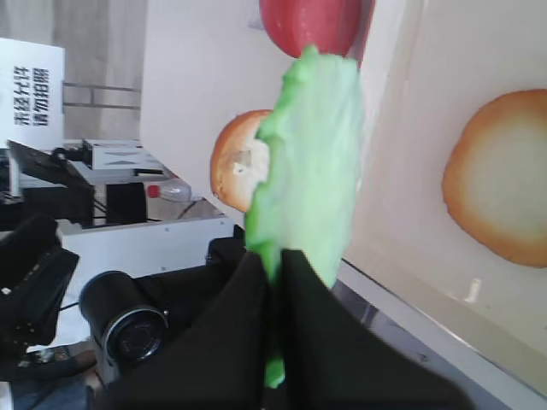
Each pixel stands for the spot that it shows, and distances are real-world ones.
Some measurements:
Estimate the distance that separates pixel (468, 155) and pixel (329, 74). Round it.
Roughly 6 inches.
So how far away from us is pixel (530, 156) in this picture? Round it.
Roughly 9 inches.
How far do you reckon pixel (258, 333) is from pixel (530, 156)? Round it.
Roughly 9 inches.
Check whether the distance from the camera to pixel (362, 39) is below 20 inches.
Yes.
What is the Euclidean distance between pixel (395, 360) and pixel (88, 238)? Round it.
Roughly 36 inches.
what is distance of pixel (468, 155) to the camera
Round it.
Roughly 10 inches.
